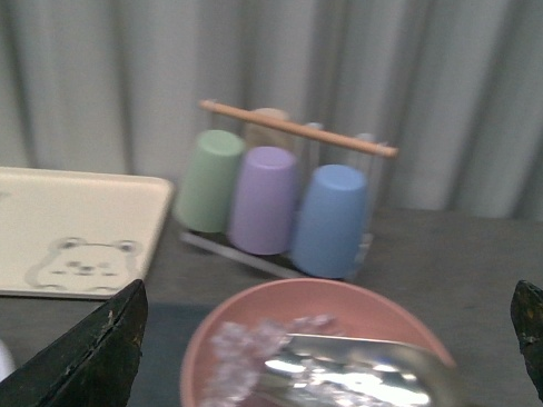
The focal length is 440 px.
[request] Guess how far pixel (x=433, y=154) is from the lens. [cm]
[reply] 71.3 cm.
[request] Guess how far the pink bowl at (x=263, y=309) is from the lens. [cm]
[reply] 39.4 cm.
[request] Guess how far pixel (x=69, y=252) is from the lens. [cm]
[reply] 56.0 cm.
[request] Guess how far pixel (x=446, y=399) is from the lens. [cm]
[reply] 30.2 cm.
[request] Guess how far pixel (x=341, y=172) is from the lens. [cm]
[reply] 46.7 cm.
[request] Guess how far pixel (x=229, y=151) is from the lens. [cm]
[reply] 49.3 cm.
